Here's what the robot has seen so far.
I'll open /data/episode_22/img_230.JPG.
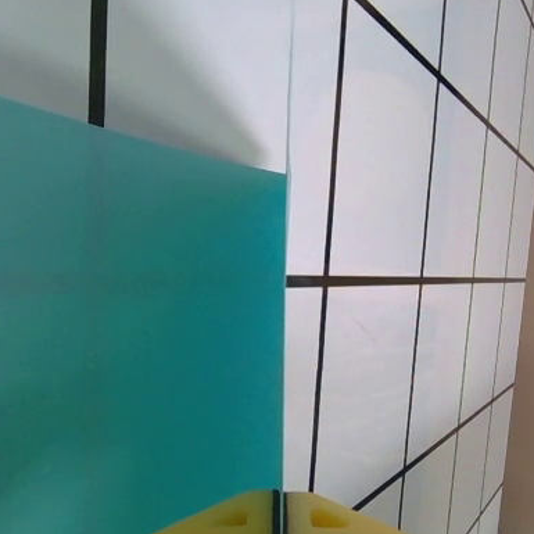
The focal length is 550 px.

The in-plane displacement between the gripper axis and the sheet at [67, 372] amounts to 4.3 centimetres to the left and 1.3 centimetres up.
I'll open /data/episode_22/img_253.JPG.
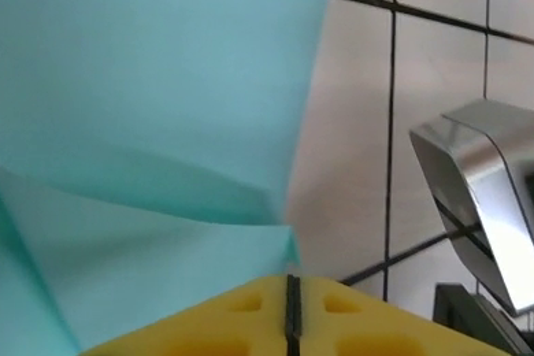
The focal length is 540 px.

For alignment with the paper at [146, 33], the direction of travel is left.
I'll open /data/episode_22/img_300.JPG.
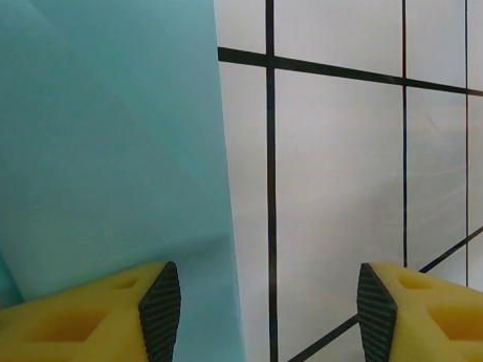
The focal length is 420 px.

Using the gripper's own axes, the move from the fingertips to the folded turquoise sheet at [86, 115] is 3.9 centimetres to the left, 3.6 centimetres up and 1.0 centimetres forward.
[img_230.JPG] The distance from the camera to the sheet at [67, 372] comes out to 11.1 centimetres.
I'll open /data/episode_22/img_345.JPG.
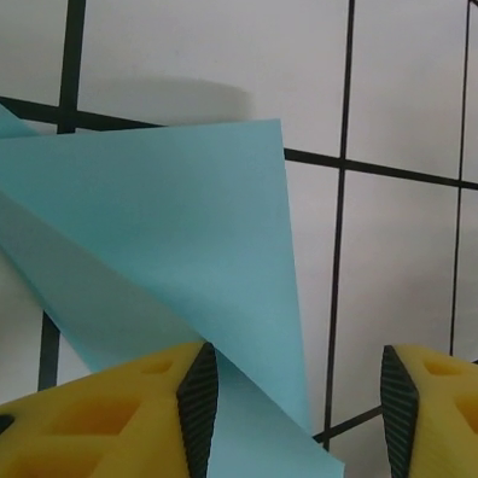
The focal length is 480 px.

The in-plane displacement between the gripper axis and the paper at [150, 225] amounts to 3.8 centimetres to the left and 1.1 centimetres up.
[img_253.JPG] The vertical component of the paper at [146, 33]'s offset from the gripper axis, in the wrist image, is 3.2 centimetres up.
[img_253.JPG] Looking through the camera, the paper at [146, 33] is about 12.3 centimetres away.
